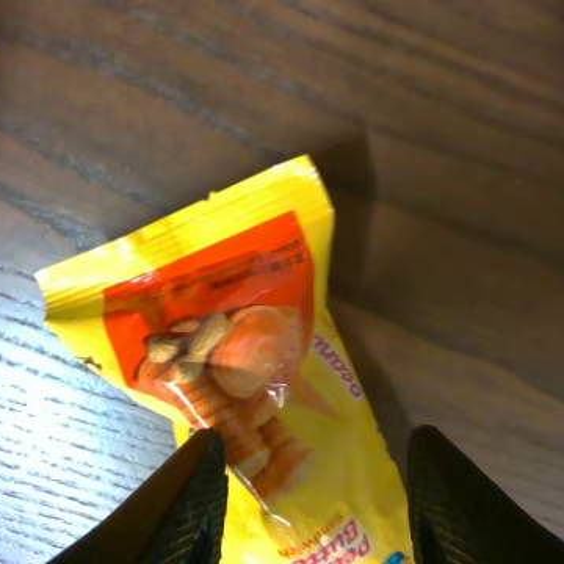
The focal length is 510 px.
Question: What's the tool-frame vertical offset between the gripper's line and the yellow-orange peanut snack packet? Round it.
Answer: up: 2 centimeters

Question: how far forward along the approach axis is the yellow-orange peanut snack packet relative to the finger tips
Round it.
Answer: 2 centimeters

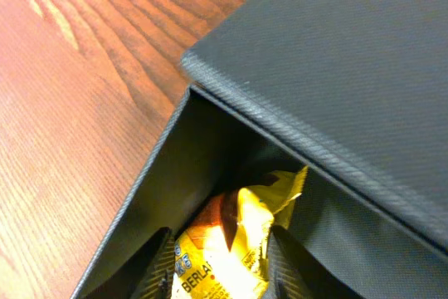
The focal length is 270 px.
Question: What's the tool-frame vertical offset between the gripper's line and the dark lid? Round it.
Answer: up: 6 centimeters

Question: how far forward along the approach axis is the yellow snack packet relative to the finger tips
Round it.
Answer: 1 centimeter

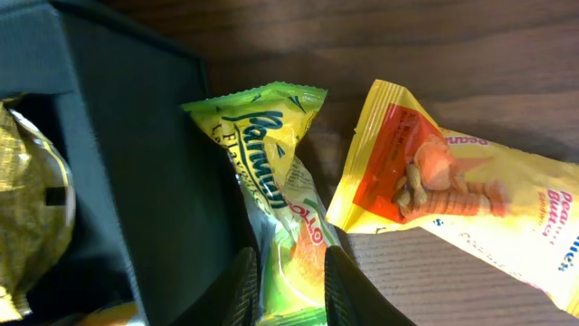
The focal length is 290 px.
Question: how far forward along the approach axis is the yellow snack packet at (435,179) relative to the finger tips
Round it.
Answer: 3 centimeters

